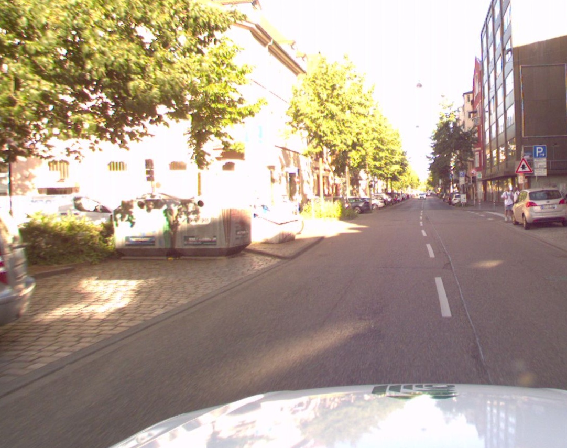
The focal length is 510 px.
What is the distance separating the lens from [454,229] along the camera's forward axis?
64.9 ft

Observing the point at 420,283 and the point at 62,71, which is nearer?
the point at 420,283

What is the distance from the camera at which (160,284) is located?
31.4 ft

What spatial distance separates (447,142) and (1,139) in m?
48.3

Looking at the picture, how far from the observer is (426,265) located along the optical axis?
1046 cm

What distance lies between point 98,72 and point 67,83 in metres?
1.34

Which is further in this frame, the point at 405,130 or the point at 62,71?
the point at 405,130

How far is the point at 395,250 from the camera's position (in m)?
13.2

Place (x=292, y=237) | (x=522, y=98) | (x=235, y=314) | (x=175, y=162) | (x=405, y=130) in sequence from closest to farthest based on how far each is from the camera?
(x=235, y=314)
(x=292, y=237)
(x=175, y=162)
(x=522, y=98)
(x=405, y=130)

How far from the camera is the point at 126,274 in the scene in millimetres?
11173

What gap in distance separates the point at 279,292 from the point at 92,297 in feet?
9.12

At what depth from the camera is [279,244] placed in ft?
51.2

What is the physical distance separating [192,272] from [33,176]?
79.1 ft

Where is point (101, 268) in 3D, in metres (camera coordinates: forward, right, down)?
(12.55, -3.78, 0.92)

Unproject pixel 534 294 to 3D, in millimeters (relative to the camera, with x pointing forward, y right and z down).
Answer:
(6902, 3670, 1055)

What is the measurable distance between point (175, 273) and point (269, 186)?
2801 cm

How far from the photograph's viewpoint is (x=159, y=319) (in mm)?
7119

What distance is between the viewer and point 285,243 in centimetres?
1573

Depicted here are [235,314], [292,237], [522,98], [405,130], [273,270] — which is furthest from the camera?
[405,130]

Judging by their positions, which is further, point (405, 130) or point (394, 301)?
point (405, 130)

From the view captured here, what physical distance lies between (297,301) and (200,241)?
6249 mm

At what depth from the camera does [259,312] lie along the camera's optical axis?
711 centimetres

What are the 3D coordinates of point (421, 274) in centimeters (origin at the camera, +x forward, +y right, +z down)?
(930, 261, 95)
